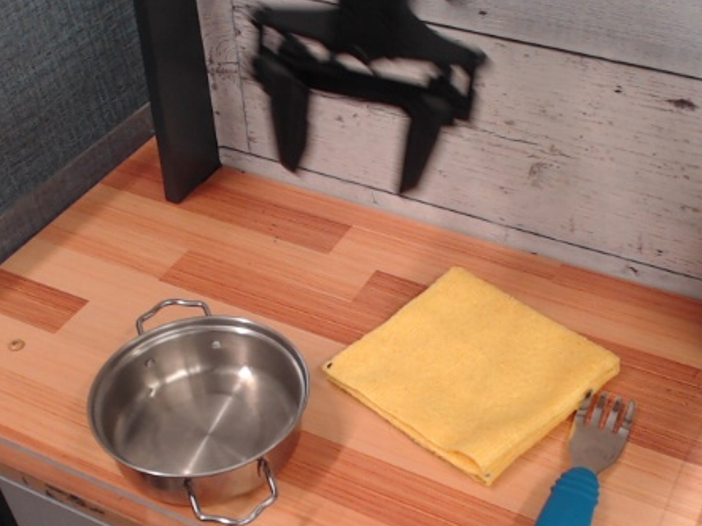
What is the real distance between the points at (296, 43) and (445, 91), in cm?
6.9
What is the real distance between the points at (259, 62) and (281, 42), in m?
0.013
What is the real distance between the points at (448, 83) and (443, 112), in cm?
1.2
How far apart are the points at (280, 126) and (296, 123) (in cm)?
0.8
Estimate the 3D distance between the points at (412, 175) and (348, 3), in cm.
8.1
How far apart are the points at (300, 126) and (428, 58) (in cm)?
7.0
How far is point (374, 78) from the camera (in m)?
0.422
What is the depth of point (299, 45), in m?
0.420
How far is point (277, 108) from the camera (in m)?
0.426
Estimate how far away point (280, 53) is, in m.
0.417
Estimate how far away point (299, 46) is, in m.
0.419
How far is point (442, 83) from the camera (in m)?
0.413
